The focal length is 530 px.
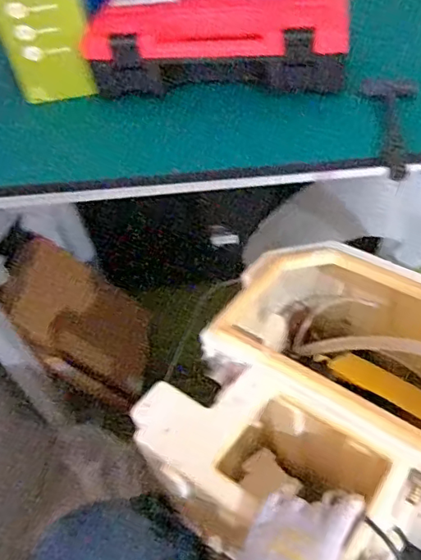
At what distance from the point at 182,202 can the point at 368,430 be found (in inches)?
38.35

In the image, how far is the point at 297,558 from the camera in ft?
1.425

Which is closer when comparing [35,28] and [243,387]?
[243,387]

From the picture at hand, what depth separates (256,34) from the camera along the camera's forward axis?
2.342 ft

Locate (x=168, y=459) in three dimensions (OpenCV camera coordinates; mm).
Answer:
(-40, 192, 572)

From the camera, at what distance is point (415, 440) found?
515 millimetres

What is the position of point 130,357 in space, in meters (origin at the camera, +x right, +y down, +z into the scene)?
(-0.179, 0.182, 1.269)

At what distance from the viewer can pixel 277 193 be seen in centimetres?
137.3

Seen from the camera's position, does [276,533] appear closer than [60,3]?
Yes

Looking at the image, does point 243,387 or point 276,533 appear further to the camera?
point 243,387

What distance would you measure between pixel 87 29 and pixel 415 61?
46.6 centimetres

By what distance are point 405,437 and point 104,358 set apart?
0.830 m

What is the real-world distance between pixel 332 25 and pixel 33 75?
16.84 inches

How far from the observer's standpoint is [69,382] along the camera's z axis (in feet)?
3.828

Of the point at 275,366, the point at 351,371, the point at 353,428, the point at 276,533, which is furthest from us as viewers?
the point at 351,371

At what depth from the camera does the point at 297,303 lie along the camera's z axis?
0.899 m

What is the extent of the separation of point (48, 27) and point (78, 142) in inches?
6.77

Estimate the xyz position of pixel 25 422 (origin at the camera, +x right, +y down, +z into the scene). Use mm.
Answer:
(-345, 274, 1059)

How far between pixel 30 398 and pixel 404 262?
0.953m

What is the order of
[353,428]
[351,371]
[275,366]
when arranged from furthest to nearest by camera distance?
1. [351,371]
2. [275,366]
3. [353,428]

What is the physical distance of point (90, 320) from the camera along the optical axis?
1.230 metres

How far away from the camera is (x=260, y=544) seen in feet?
1.495

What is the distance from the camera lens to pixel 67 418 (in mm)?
1154
